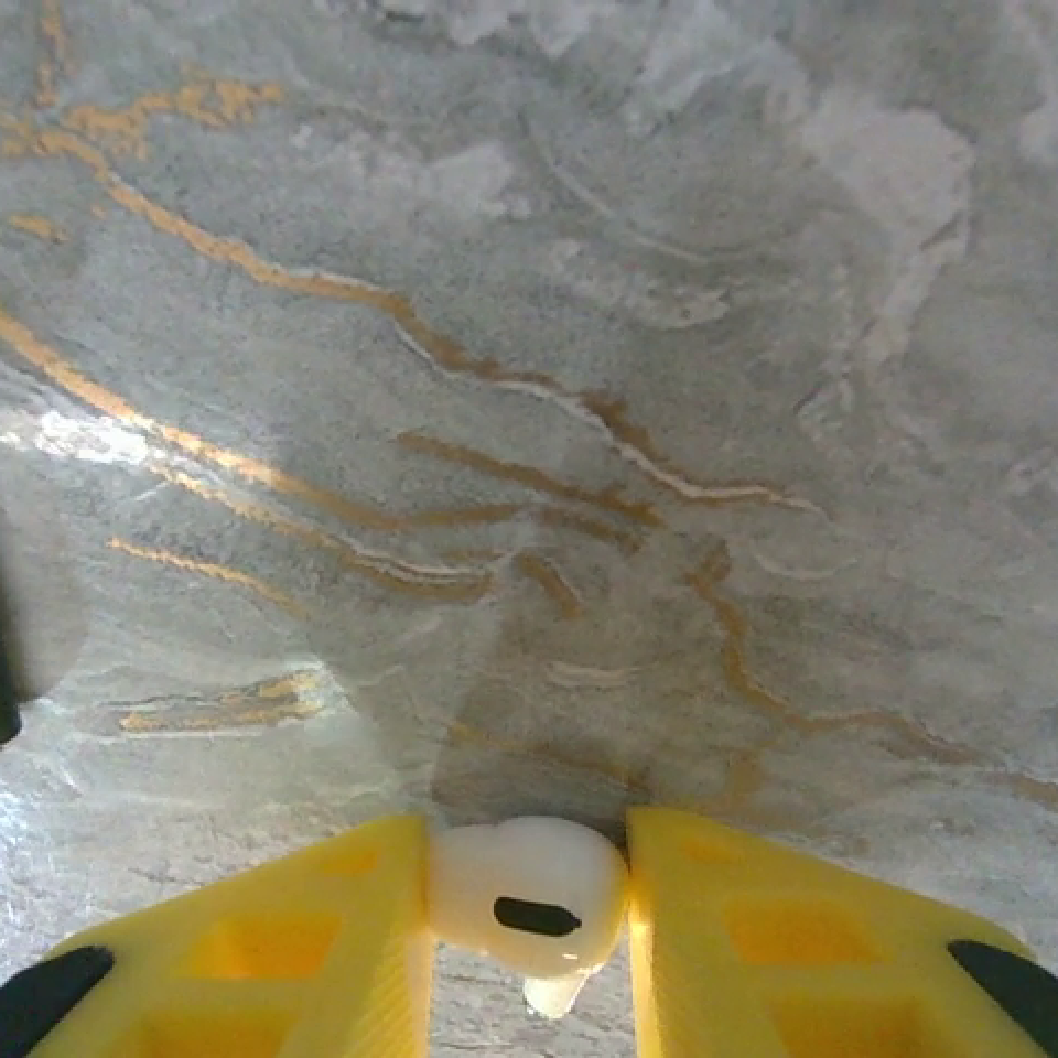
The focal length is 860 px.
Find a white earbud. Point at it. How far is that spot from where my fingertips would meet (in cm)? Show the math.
Where the fingertips would meet: pixel (530, 855), depth ≈ 9.3 cm
White earbud: pixel (525, 893), depth ≈ 8.4 cm
Ahead = object depth - fingertip depth = 8.4 - 9.3 = -0.9 cm
Right of the fingertips ≈ -0.1 cm
Down from the fingertips ≈ 0.0 cm
Distance = sqrt(ahead^2 + right^2 + down^2) = sqrt((-0.9)^2 + (-0.1)^2 + 0.0^2) = 0.9 cm
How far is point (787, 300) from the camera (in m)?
0.062
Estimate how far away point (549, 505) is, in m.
0.072
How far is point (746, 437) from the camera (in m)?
0.068
